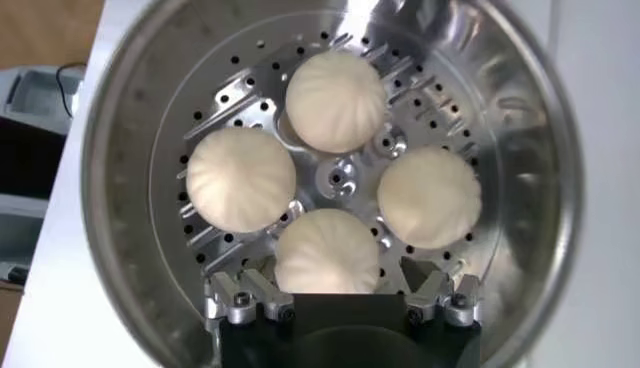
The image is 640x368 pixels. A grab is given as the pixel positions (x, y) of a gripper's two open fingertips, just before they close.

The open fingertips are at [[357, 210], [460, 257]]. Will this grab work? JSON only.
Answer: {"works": false, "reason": "slips"}

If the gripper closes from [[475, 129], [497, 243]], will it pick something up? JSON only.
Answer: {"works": false, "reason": "misses"}

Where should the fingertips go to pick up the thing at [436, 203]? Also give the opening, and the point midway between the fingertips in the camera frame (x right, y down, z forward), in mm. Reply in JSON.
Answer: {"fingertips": [[410, 140], [435, 257]], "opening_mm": 90, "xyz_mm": [75, 8, 251]}

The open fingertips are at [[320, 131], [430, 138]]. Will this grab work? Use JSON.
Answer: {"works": false, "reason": "finger_hits_object"}

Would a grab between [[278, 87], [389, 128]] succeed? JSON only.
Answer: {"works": true}

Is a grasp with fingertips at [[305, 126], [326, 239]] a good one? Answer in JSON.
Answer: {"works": false, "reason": "misses"}

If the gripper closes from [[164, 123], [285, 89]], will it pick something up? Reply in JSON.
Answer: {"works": false, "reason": "misses"}

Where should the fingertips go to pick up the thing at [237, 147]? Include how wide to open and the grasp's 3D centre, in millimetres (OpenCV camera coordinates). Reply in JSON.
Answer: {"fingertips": [[199, 229], [286, 134]], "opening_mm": 90, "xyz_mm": [-56, -5, 234]}

